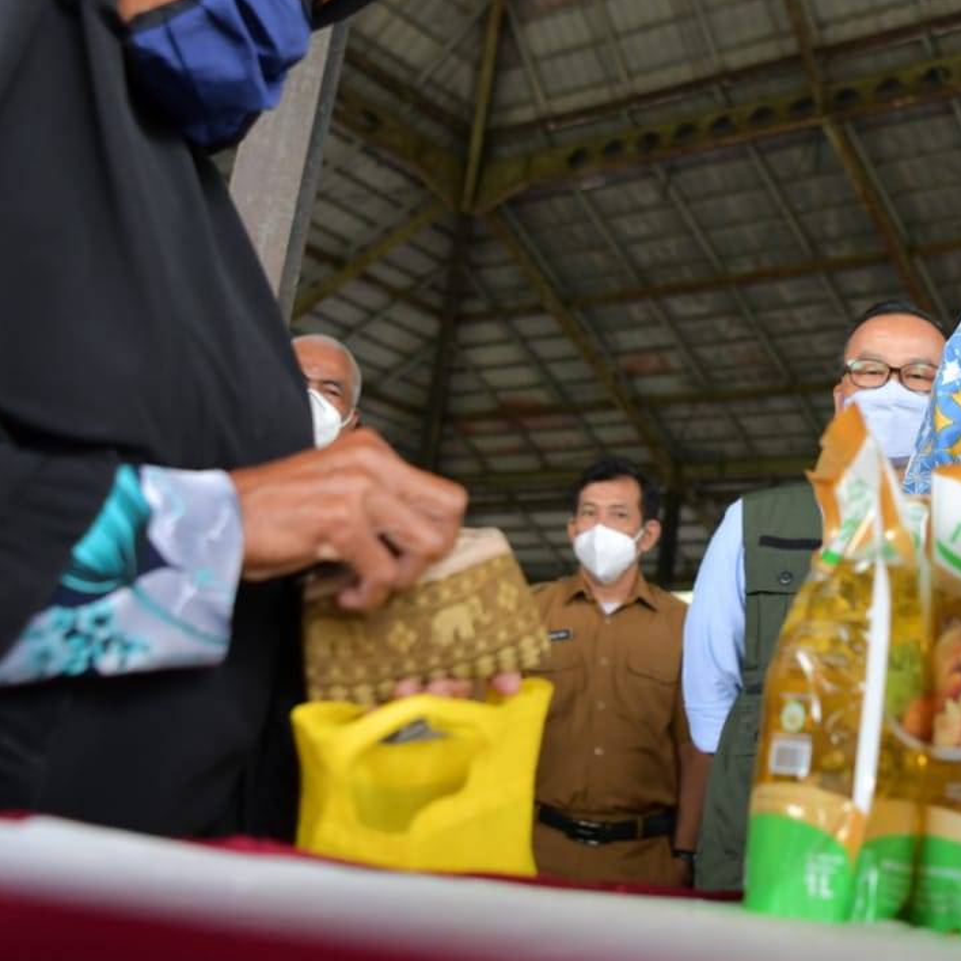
the yellow plastic bag camera depth - 961 mm
pixel column 315, row 532 camera depth - 970 mm
pixel column 84, row 574 camera depth - 903 mm
pixel column 136, row 253 camera depth - 1017 mm
pixel column 295, row 525 camera depth - 970 mm
